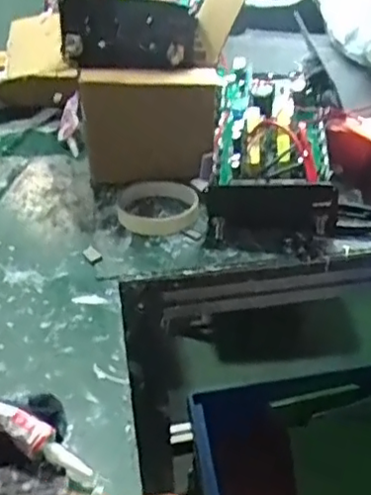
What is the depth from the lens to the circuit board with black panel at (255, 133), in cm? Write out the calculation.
Opposite edges: (242, 56), (242, 228)
Actual size across the view ~ 19.5 cm
Apparent size = 228 - 56 = 172 px
Focal length ~ 640 px
Distance from the camera = focal length * actual size / apparent size = 640 * 19.5 / 172 = 72.6 cm
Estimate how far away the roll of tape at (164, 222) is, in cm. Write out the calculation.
Opposite edges: (116, 208), (199, 208)
Actual size across the view ~ 8.9 cm
Apparent size = 199 - 116 = 83 px
Distance from the camera = focal length * actual size / apparent size = 640 * 8.9 / 83 = 68.6 cm
